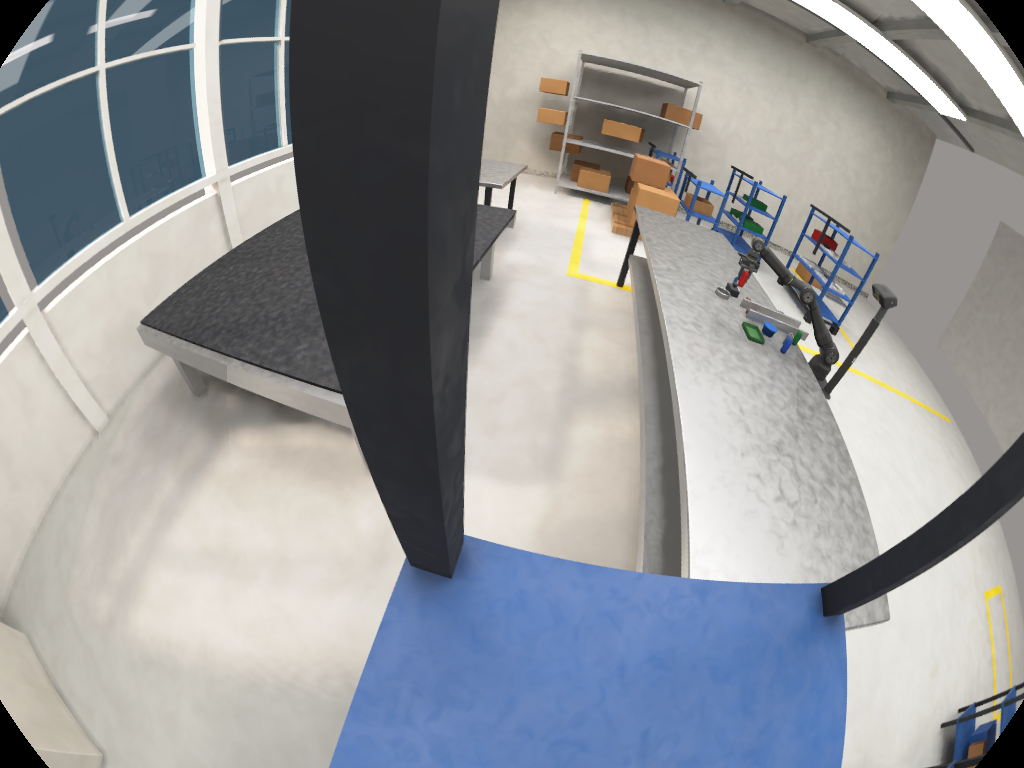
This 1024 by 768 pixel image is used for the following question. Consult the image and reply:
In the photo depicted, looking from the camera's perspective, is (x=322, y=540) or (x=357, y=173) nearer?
(x=357, y=173)

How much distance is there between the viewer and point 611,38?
4.73 metres

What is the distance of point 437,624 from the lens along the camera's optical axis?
289 mm

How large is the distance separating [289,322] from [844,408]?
509.5cm

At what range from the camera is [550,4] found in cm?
441.0

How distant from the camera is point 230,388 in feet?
7.06

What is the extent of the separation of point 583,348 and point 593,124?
246.73 inches

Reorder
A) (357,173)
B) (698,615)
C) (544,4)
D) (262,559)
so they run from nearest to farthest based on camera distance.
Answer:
(357,173), (698,615), (262,559), (544,4)

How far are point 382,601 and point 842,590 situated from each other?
171.8 cm

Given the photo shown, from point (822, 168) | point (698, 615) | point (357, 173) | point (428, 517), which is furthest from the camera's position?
point (822, 168)

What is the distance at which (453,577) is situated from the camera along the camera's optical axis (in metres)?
0.33

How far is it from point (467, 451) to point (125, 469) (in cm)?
258.9

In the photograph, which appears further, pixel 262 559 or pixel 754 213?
pixel 754 213

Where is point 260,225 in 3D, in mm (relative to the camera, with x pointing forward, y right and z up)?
(3104, -2812, 1772)

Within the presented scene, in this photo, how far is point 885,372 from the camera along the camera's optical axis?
3724mm

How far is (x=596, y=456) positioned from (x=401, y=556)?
127.7 centimetres

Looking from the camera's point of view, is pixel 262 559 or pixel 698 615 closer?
pixel 698 615

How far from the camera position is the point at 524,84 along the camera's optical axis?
5850 mm

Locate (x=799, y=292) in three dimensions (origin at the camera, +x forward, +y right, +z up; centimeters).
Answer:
(149.1, 155.9, 49.6)

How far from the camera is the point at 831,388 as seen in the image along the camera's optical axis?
150.5 cm

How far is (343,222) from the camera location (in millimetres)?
89

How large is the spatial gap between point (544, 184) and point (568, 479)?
665.8cm

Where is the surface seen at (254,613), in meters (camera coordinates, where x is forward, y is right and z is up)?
(1.208, -1.263, -1.126)
